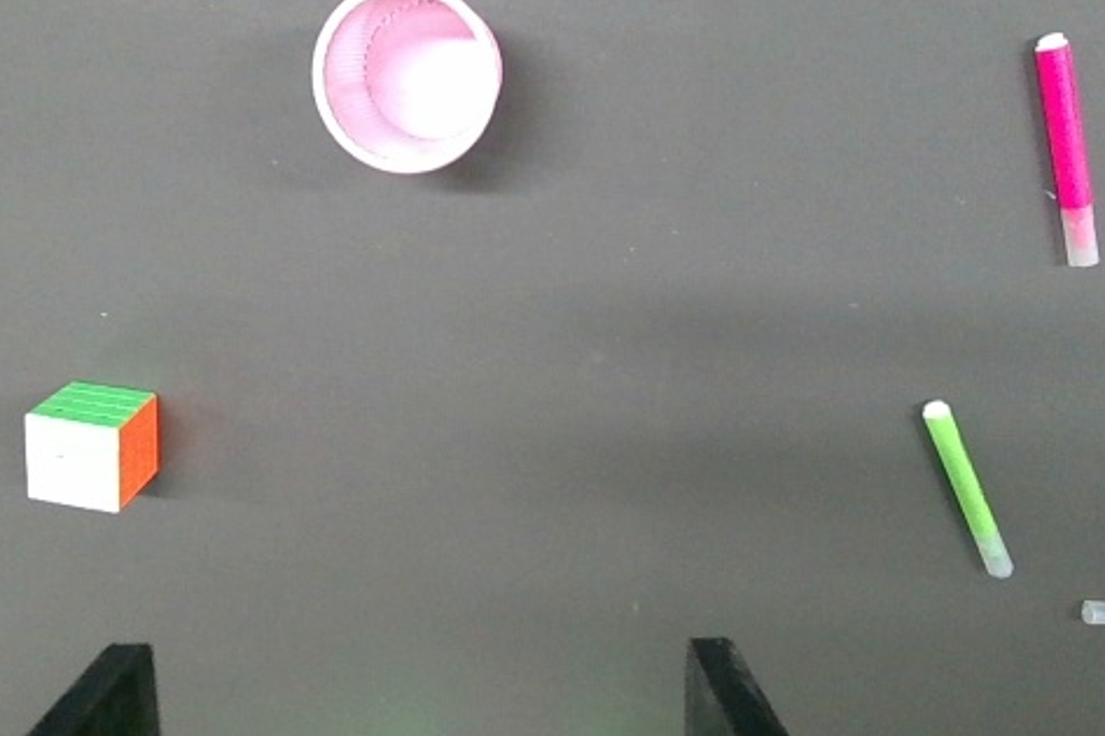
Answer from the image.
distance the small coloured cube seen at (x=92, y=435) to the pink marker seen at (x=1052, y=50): 597 millimeters
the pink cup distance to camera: 515 millimeters
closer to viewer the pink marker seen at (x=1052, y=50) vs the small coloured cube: the pink marker
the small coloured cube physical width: 81 millimeters
